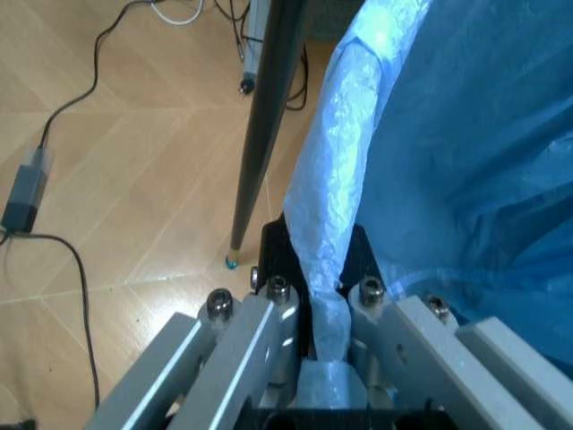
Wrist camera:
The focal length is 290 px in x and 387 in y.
- How far is the spot at pixel column 42, row 90 from where the picture was taken?
- approximately 83.7 cm
- Does the crinkly light-blue bag seen at column 448, row 134 fall at a range of less than 9 cm from the camera? (Y/N)
- N
- What's the range from the camera to the spot at pixel column 159, row 184?
- approximately 83.0 cm
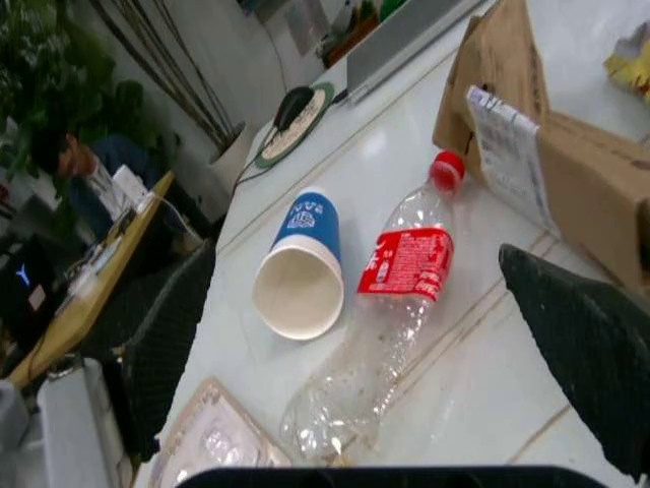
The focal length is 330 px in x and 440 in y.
- How far is the spot at pixel column 340, row 210 from where the picture was taken?
- approximately 43.1 cm
- Does the crushed red-labelled bottle seen at column 391, row 316 fall at a range of less than 10 cm from the camera? (Y/N)
- N
- What's the range from the camera to the spot at pixel column 605, row 367?
- approximately 7.4 cm
